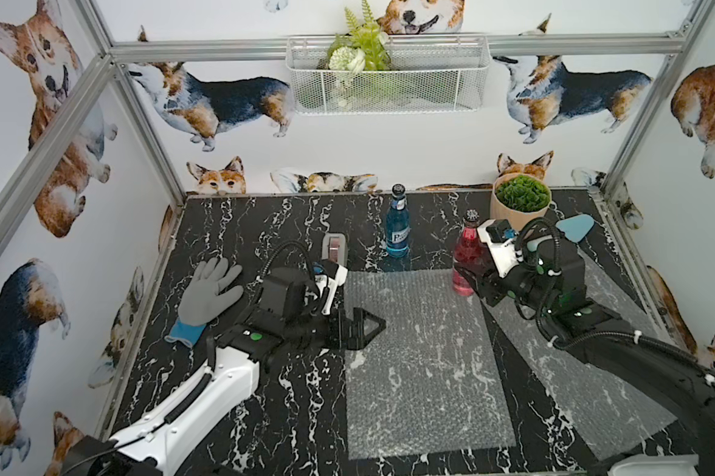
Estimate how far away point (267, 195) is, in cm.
126.4
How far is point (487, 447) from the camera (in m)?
0.824
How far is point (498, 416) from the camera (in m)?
0.858
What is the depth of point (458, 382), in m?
0.904
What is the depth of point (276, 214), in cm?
120.3
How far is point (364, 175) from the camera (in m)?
1.255
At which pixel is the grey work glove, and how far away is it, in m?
(210, 291), 1.031 m
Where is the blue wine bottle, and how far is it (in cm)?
(398, 218), 100.8 cm
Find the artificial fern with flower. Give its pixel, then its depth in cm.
(359, 61), 83.1 cm
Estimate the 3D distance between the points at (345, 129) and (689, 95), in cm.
77.1
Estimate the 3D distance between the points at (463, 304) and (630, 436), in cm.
38.9
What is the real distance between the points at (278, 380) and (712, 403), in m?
0.711
